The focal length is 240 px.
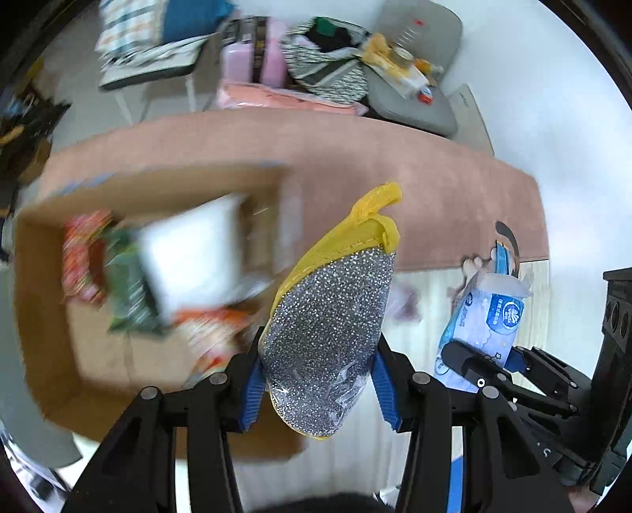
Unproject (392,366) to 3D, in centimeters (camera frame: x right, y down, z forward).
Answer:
(3.0, 3.9, 8.7)

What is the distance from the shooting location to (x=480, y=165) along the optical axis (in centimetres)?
40.9

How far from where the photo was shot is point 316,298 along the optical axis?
0.299ft

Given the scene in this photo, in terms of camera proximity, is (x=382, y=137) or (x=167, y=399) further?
(x=382, y=137)

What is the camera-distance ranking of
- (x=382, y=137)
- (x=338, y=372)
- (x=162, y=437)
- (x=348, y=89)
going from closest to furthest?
(x=162, y=437) < (x=338, y=372) < (x=382, y=137) < (x=348, y=89)

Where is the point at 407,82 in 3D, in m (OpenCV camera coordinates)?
(0.331, -0.686, 0.658)

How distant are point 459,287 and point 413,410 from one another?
382 mm

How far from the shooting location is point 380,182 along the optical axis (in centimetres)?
33.8

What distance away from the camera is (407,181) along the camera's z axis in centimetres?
35.2

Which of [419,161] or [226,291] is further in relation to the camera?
[419,161]

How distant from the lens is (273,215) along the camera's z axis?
0.292m

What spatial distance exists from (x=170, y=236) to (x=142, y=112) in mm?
1302

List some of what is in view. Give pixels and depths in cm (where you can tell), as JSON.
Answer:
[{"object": "silver-and-yellow scrubber", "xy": [330, 339], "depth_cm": 9.3}, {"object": "cardboard box", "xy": [47, 355]}]

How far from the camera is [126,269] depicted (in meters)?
0.212

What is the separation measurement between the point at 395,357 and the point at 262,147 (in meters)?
0.304

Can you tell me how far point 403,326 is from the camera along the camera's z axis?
342 mm

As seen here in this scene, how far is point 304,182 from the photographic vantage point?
308 millimetres

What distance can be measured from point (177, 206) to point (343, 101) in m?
0.763
